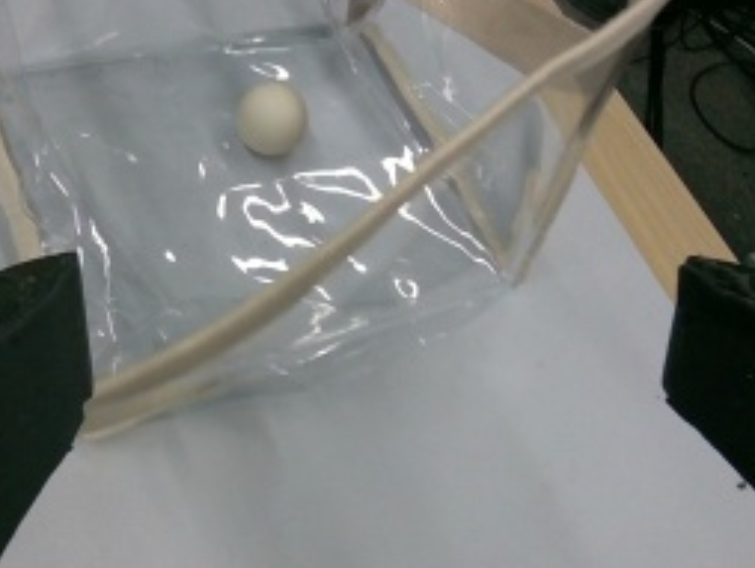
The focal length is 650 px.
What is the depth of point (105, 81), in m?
0.36
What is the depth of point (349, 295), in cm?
34.4
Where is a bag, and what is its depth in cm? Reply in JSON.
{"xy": [444, 13], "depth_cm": 27.8}
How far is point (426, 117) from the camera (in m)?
0.41
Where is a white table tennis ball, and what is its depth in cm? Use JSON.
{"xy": [274, 108], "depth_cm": 36.4}
